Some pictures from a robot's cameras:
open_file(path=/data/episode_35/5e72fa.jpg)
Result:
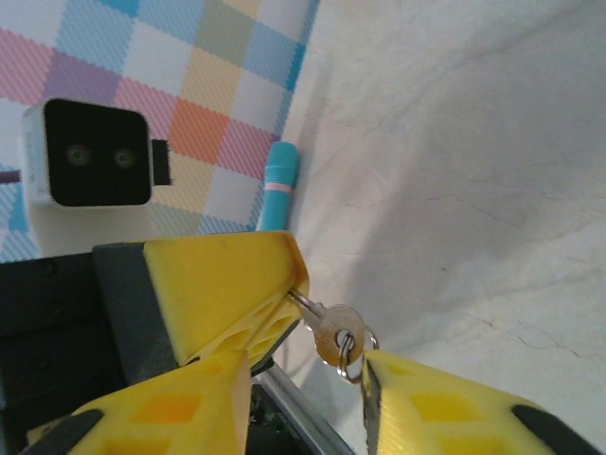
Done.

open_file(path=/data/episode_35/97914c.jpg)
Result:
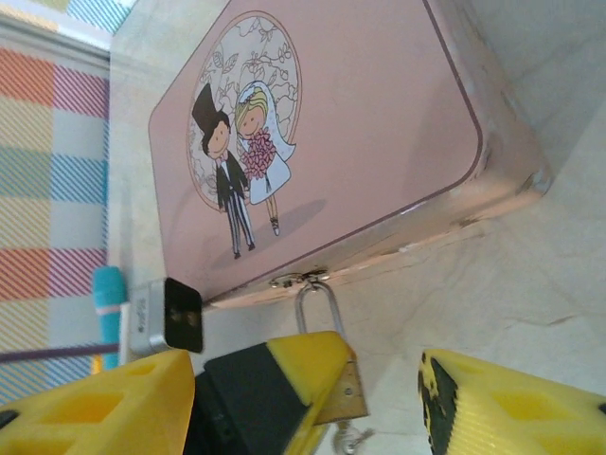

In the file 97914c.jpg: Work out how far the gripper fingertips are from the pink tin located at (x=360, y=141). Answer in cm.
10.0
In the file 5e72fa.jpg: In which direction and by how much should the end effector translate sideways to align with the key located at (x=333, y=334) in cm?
right 0.7
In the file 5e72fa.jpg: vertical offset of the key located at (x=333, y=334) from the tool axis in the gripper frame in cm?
up 0.7
